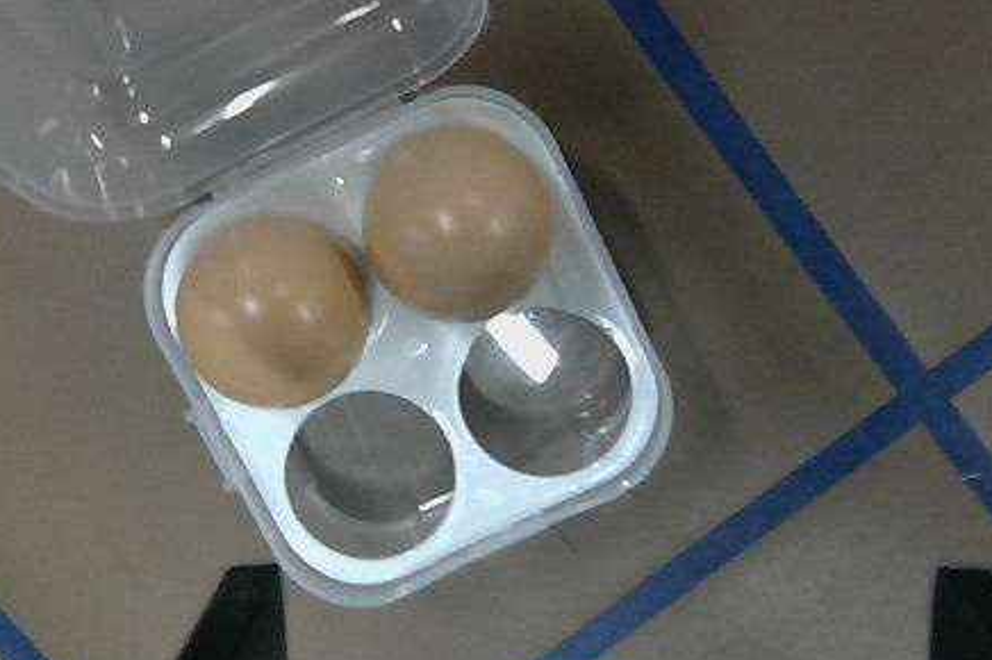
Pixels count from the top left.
2 cm of clearance, enough for the smooth tan egg at <274, 294>? True or false?
false
Which is further off, the egg tray at <456, 501> or the smooth tan egg at <274, 294>?
egg tray
Teleop here, how wide is the egg tray at <456, 501> so I can set the jaws, in cm? Just the number.
10.0
Give the 3D distance separating the egg tray at <456, 501> and the smooth tan egg at <274, 294>. I need it in cm. Just the number.
7.1
